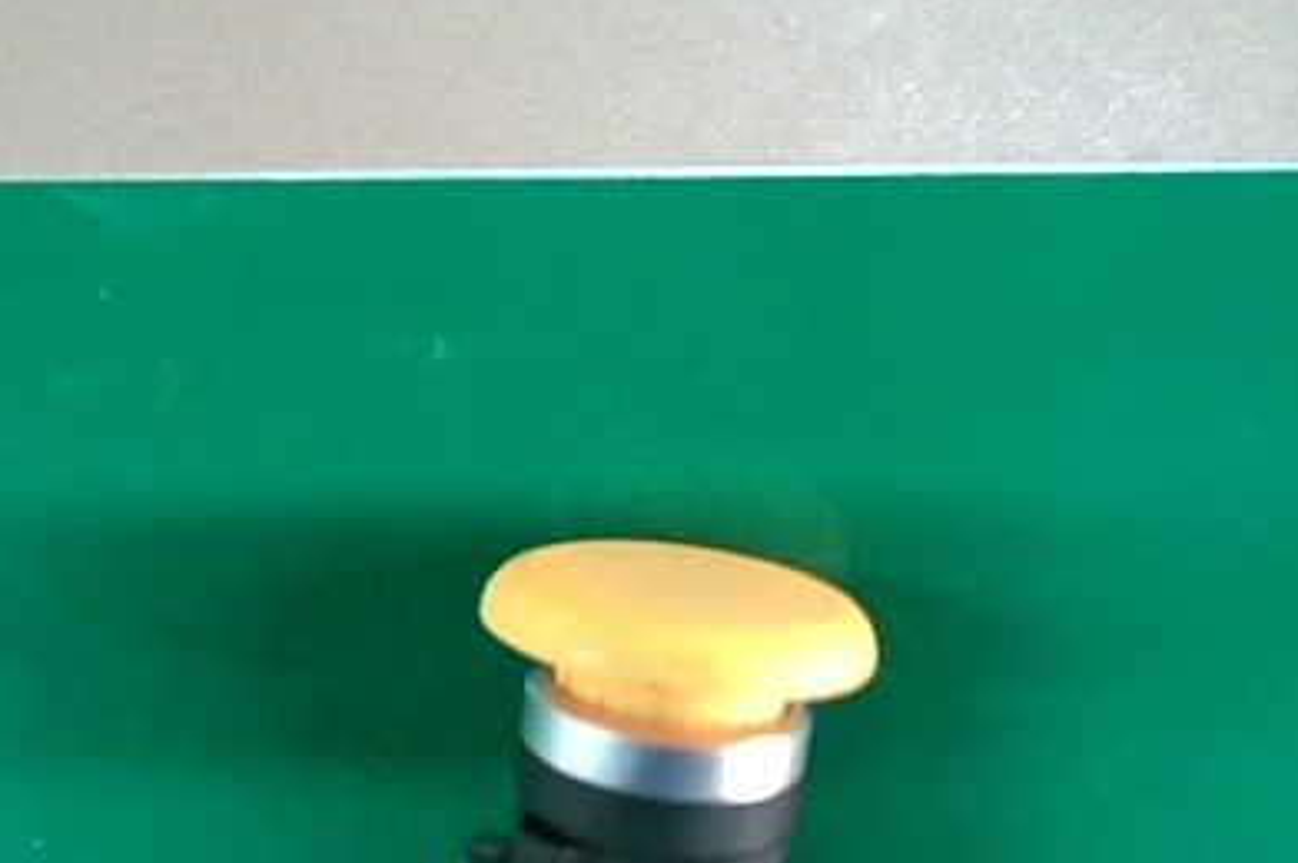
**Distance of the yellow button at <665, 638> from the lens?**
0.120 meters

